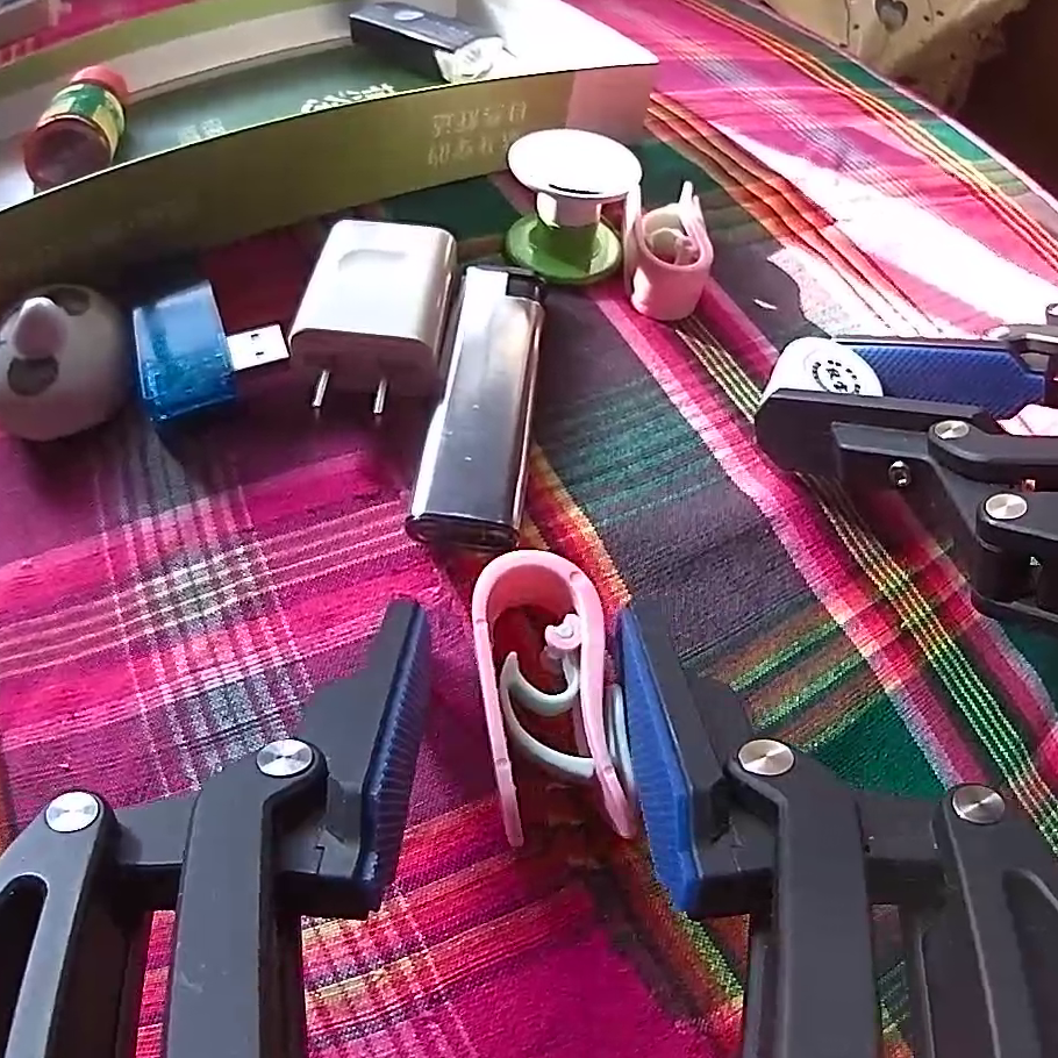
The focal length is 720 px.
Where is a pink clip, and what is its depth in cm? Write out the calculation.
Location: (665, 242)
Edge pixels: (624, 252), (713, 252)
Apparent size = 713 - 624 = 89 px
True size ≈ 2.3 cm
Distance from the camera = focal length · true size / apparent size = 720 · 2.3 / 89 = 18.6 cm
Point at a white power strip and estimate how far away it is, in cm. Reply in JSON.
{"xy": [19, 6], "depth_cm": 30.6}
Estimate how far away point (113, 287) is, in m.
0.17
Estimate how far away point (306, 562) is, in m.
0.13
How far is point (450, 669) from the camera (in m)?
0.12
